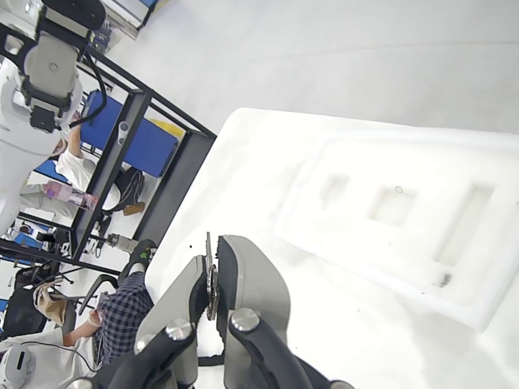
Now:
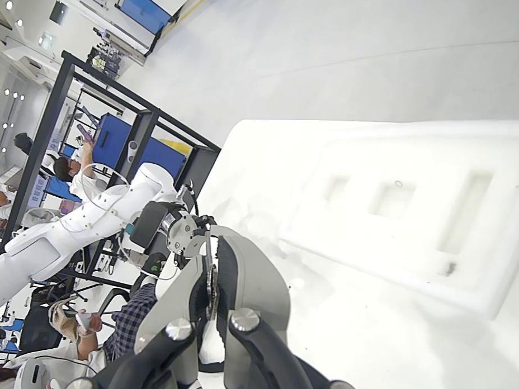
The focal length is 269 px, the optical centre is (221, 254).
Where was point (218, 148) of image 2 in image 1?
[213, 135]
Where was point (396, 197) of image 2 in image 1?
[396, 203]
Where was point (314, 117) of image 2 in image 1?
[311, 106]
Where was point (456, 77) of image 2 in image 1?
[456, 75]
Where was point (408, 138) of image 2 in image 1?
[412, 143]
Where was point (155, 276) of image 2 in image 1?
[145, 264]
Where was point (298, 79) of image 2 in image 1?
[297, 65]
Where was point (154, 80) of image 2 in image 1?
[146, 56]
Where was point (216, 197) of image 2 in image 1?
[210, 186]
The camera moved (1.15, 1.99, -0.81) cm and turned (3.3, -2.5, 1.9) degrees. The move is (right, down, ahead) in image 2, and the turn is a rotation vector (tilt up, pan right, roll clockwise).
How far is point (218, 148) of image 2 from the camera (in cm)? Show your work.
Match in image 1: (213, 135)
Lens distortion: small
With the camera's turn undone = (213, 135) rotated by (-3.3, 2.5, -1.9) degrees = (221, 153)
Disparity in y = 153 - 148 = 5 px, too small to triangulate
Depth ~ 112.6 cm
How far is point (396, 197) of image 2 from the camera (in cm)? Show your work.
Match in image 1: (396, 203)
Lens distortion: too large to triangulate
Depth ~ 34.2 cm
